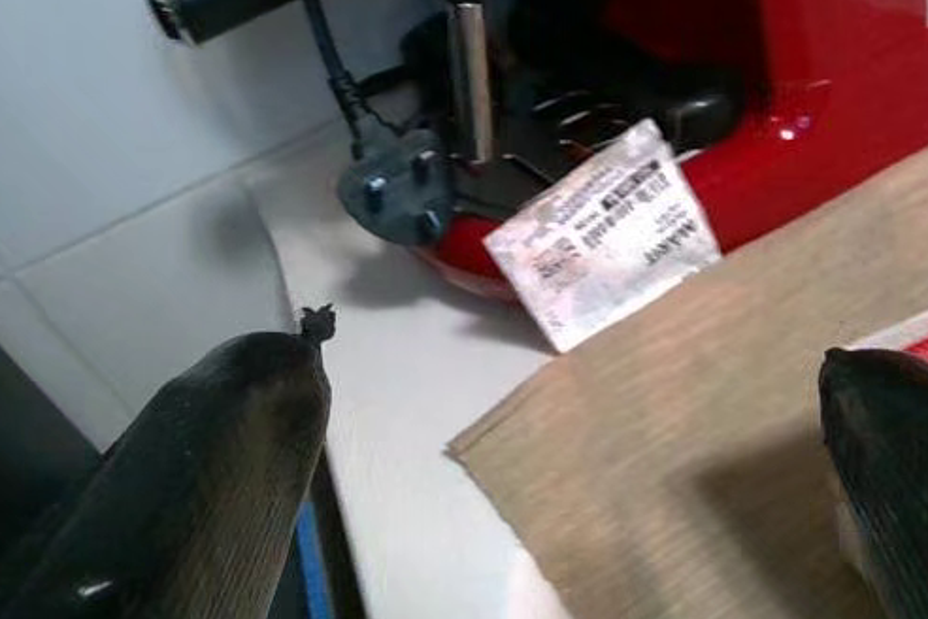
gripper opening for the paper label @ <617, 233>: 71 mm.
